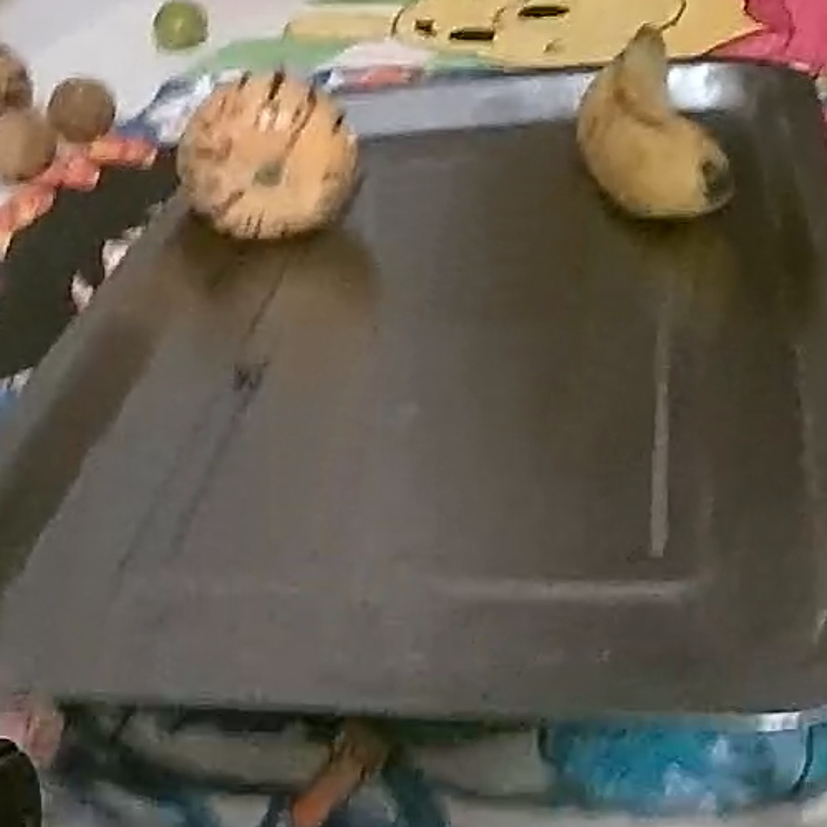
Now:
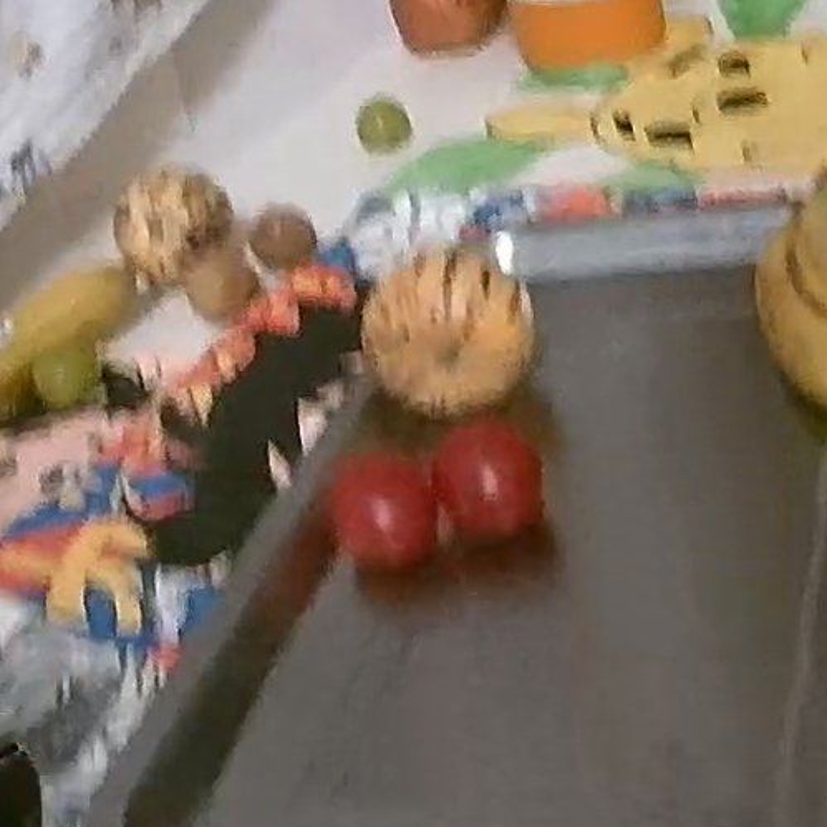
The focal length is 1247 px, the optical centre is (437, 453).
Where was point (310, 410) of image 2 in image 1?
[116, 245]
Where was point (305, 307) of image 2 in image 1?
[105, 166]
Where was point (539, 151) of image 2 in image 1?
[339, 47]
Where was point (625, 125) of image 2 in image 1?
[426, 27]
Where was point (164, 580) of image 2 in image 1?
out of view
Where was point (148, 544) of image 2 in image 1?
out of view
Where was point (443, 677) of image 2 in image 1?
[276, 454]
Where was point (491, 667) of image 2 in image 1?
[327, 443]
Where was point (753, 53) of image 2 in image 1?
out of view
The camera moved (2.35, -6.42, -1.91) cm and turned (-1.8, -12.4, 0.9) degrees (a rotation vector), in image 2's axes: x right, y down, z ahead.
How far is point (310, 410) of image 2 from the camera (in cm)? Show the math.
In image 1: (116, 245)
Lens distortion: too large to triangulate
Depth by eye ≈ 42.3 cm
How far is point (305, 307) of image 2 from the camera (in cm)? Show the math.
In image 1: (105, 166)
Lens distortion: too large to triangulate
Depth by eye ≈ 48.1 cm
